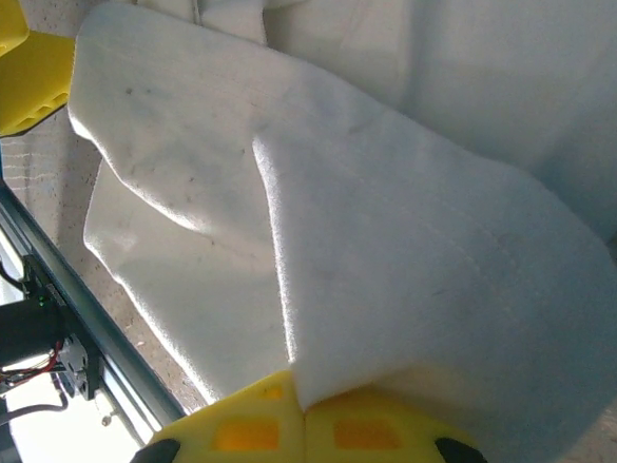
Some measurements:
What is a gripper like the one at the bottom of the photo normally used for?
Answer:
It is normally used to grasp and hold objects so they can be moved.
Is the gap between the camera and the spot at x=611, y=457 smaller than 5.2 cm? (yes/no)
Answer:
no
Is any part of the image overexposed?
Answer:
Yes, the lower left is washed out.
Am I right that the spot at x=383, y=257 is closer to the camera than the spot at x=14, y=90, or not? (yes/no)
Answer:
yes
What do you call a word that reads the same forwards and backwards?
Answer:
A word that reads the same in both directions is called a palindrome.
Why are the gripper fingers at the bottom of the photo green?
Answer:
They aren't green; they're yellow.
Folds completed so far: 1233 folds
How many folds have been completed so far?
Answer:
So far, 1233 folds have been completed.
